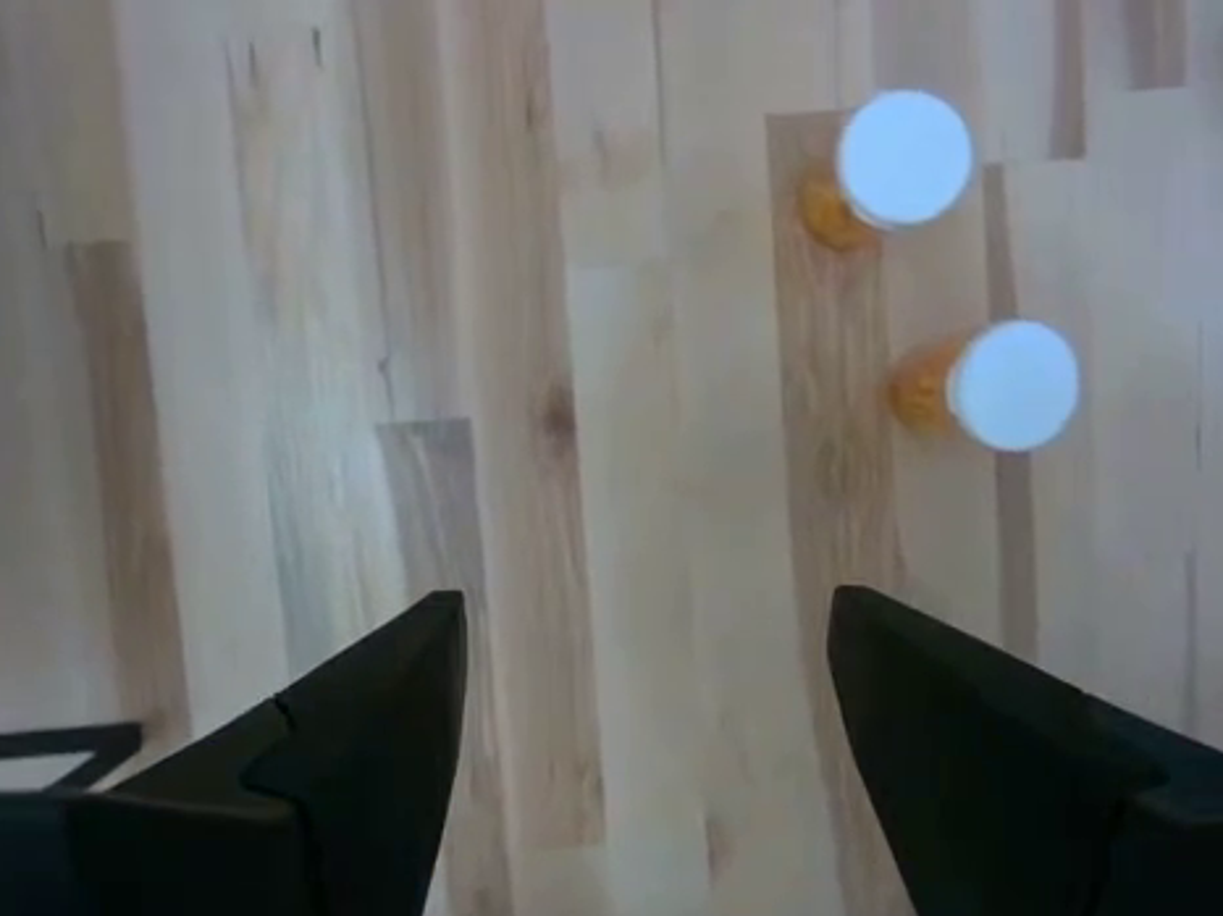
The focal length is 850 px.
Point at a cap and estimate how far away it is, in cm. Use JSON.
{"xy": [1014, 381], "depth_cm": 29.2}
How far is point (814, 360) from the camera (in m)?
0.360
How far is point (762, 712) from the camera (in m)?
0.370
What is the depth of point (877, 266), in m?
0.357
